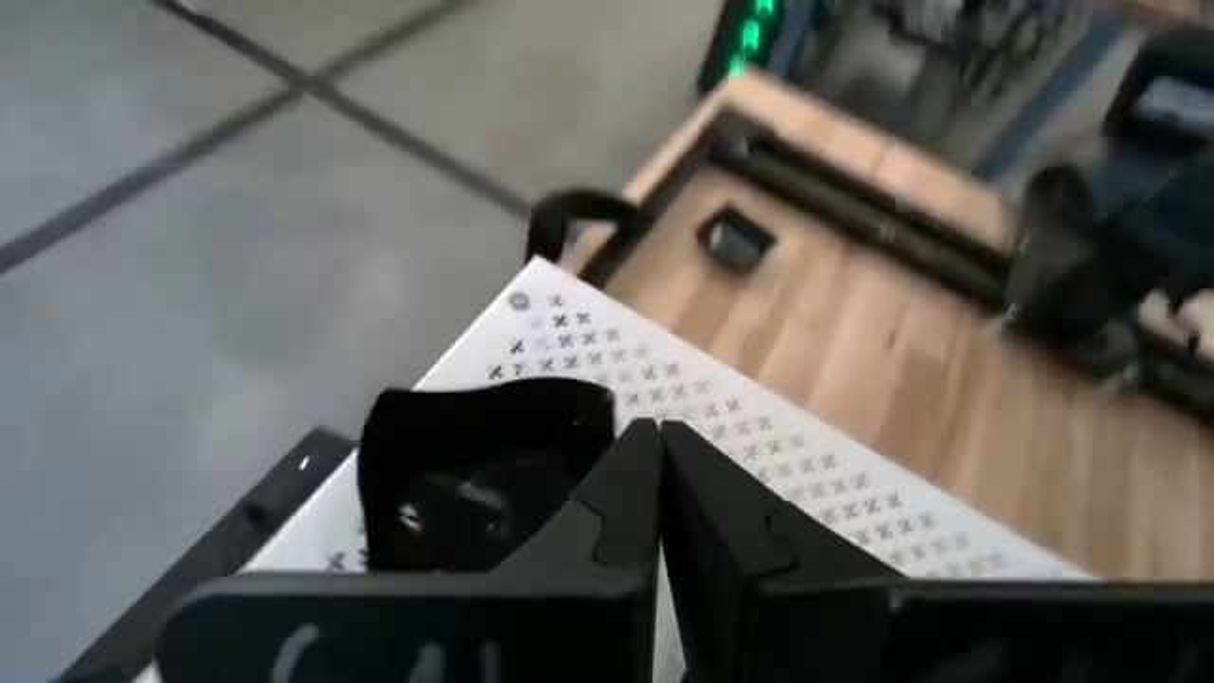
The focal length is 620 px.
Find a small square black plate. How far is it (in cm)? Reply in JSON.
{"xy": [735, 239], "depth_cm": 52.9}
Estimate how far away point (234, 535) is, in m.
0.634
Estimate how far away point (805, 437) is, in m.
0.273
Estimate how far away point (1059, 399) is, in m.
0.515
